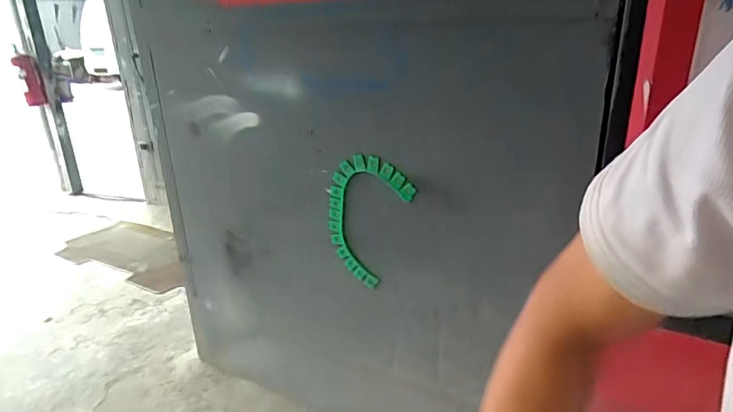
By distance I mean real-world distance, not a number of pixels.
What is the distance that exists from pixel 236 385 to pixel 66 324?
88.2 centimetres

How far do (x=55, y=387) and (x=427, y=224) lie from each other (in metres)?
1.506

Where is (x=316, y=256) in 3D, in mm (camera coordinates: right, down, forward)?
(-153, 155, 1508)

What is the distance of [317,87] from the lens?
116.2cm

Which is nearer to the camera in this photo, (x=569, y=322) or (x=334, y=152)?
(x=569, y=322)

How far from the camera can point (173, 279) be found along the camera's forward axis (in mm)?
2483

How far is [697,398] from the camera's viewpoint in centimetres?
105.9

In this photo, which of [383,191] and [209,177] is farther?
[209,177]

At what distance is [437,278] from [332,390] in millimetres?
573

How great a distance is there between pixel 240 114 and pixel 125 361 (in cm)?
114.0

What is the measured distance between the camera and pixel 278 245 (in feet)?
4.930

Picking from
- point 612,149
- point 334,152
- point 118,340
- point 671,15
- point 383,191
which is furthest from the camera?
point 118,340

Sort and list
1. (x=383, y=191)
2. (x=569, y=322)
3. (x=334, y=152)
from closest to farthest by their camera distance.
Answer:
(x=569, y=322)
(x=383, y=191)
(x=334, y=152)

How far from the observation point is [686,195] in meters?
0.258

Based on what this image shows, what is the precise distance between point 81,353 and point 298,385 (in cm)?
90.5

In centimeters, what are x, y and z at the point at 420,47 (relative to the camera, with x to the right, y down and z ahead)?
(11.1, -32.4, 99.8)

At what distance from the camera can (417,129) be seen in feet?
4.043

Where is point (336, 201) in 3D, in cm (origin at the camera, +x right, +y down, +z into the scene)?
(-7.9, -1.2, 131.1)

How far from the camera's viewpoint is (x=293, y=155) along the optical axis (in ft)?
4.463

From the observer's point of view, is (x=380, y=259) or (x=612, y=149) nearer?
(x=612, y=149)

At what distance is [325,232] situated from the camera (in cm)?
147.2

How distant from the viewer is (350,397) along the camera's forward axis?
60.79 inches

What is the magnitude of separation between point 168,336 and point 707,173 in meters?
2.117
